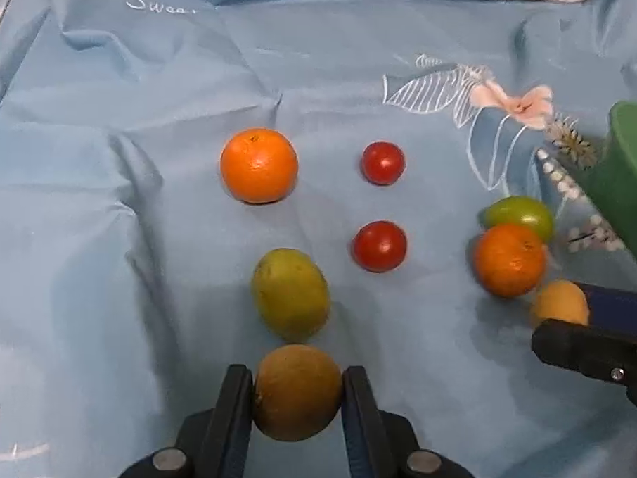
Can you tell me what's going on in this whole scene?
A black two-fingered gripper holds a round brownish fruit over a blue cloth with floral decoration. Orange, red and greenish fruits are spread around it, with a green object at the right edge and another black gripper-like part below it.
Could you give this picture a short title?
Gripper among scattered fruit
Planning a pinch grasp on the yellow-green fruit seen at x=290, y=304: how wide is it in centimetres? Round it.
4
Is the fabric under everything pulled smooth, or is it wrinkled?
It is wrinkled, with clear creases on the left side.
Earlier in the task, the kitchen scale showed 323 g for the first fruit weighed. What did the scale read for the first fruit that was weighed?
323 g
